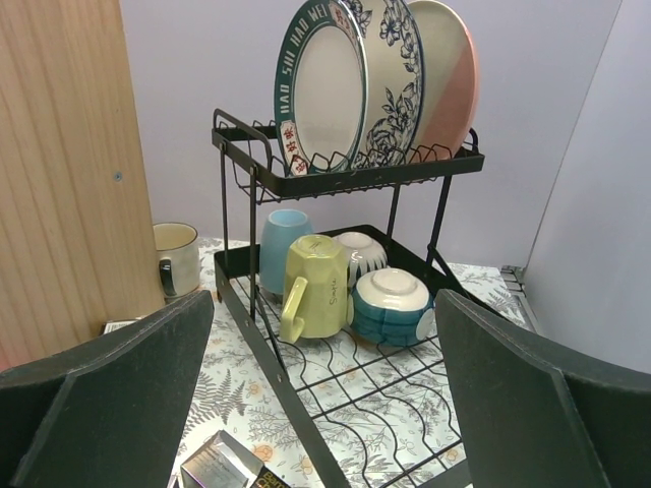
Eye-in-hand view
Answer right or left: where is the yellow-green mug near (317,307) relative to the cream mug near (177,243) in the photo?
right
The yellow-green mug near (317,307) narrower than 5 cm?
no
